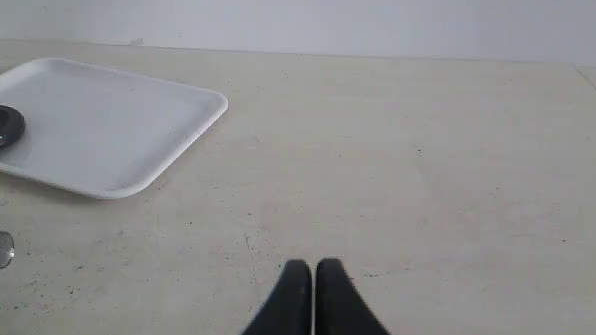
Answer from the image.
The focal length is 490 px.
The remaining forward travel before the fingers are even with the tray at column 110, row 128 is 0.373 meters.
The lateral shift required before the jaws line up with the tray at column 110, row 128 is 0.201 meters to the left.
